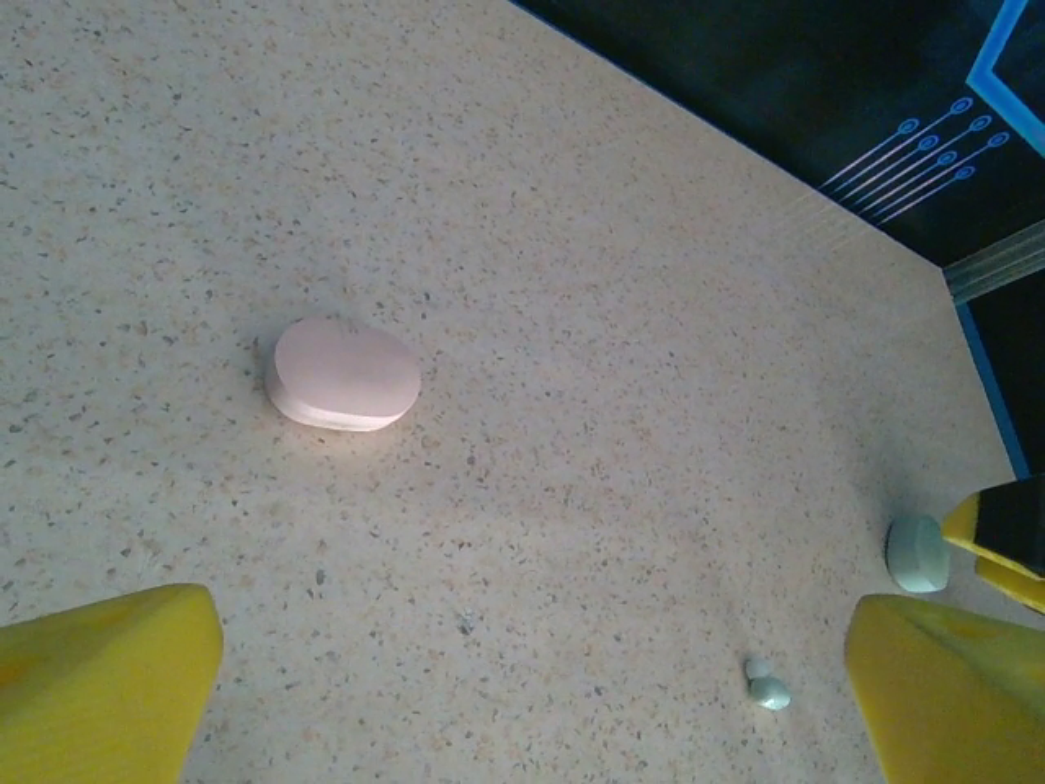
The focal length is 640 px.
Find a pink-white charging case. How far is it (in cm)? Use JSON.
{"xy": [338, 376], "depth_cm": 24.4}
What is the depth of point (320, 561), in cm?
23.9
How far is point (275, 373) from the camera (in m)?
0.23
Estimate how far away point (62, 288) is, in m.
0.22
